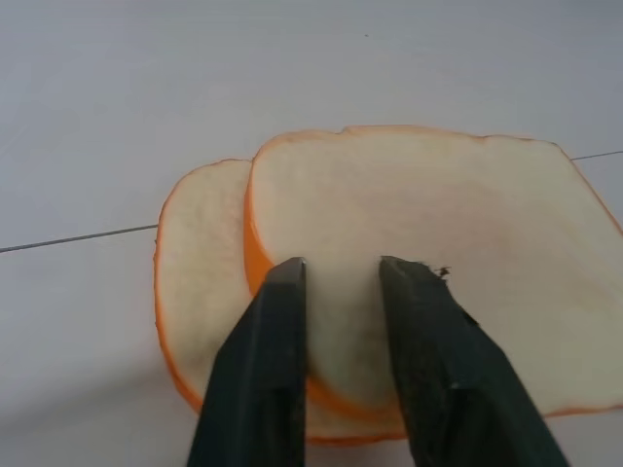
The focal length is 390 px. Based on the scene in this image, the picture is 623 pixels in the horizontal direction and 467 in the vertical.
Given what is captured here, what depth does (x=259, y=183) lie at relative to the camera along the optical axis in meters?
0.12

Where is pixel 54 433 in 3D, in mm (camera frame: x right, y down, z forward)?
(-65, 50, 96)

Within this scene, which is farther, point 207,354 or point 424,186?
point 424,186

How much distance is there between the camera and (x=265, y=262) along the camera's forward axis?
0.11 m

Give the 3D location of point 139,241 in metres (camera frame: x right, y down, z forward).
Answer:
(-0.059, 0.002, 0.131)

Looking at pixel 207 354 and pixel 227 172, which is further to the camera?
pixel 227 172

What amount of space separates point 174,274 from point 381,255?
61 millimetres

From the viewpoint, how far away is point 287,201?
0.12 meters

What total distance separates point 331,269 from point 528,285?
0.204 feet

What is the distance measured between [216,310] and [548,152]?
14.5 centimetres

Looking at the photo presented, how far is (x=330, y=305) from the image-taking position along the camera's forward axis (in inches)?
3.99

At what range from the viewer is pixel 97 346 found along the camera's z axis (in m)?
0.11

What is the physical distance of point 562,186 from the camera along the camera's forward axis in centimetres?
14.6

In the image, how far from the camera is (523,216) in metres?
0.13

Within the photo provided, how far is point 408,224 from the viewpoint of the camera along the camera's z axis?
122 millimetres

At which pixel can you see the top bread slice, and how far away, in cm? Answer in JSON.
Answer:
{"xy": [437, 223], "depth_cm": 12.5}

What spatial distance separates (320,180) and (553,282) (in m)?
0.08
